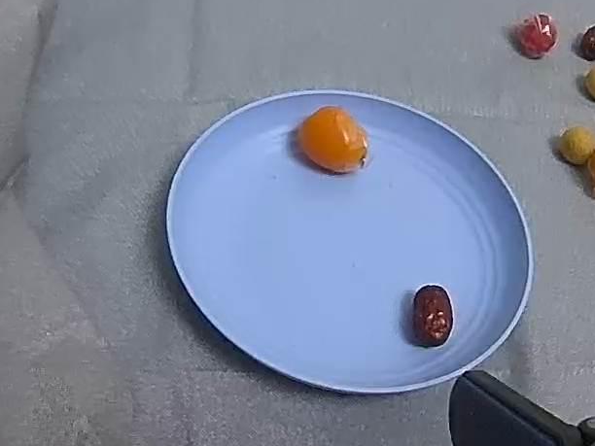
From the camera's view, which way should the orange fruit at pixel x=330, y=137 not be slid if it is meant to get closer to the speckled yellow fruit at pixel x=578, y=142 sideways: left or right?
Options: right | left

left

If the orange fruit at pixel x=330, y=137 drifted to the right in the image and the speckled yellow fruit at pixel x=578, y=142 didn't move, would the two get closer horizontally?
Options: no | yes

yes

Should a claim that the orange fruit at pixel x=330, y=137 takes up less space than the blue plate at pixel x=308, y=264 be corrected?
Options: no | yes

no

Which one would be too big for the other's tight-fitting case, the orange fruit at pixel x=330, y=137 or the blue plate at pixel x=308, y=264?
Options: the orange fruit | the blue plate

the blue plate

